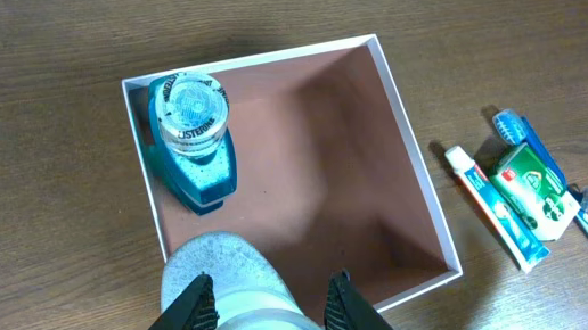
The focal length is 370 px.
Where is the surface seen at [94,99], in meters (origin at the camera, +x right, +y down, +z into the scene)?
(-0.175, -0.057, 0.313)

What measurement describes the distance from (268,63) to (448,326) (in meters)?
0.294

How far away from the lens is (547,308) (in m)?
0.391

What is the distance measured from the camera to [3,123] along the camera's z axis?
0.290m

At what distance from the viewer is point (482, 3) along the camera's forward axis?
460 millimetres

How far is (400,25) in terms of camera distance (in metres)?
0.420

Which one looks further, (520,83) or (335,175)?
(520,83)

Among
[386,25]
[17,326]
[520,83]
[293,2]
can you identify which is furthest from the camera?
[520,83]

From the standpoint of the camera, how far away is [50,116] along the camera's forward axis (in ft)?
0.987

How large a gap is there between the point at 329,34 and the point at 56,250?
1.065 ft

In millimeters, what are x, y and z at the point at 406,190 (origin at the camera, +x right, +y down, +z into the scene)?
(89, 20, 301)

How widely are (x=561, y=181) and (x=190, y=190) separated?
1.359ft

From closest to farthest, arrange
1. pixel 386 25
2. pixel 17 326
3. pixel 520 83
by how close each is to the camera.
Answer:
pixel 17 326 → pixel 386 25 → pixel 520 83

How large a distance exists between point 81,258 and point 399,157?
265mm

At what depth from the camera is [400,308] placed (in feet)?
1.146

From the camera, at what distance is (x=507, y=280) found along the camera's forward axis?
385mm

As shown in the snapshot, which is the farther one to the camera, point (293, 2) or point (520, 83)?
point (520, 83)

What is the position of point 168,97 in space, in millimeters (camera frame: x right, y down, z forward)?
(-54, -29, 154)

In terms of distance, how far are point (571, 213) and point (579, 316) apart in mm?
112

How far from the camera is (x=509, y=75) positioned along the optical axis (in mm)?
446

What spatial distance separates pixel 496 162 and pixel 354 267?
20.4cm

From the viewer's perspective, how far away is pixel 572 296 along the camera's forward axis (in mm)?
402

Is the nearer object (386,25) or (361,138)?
(361,138)
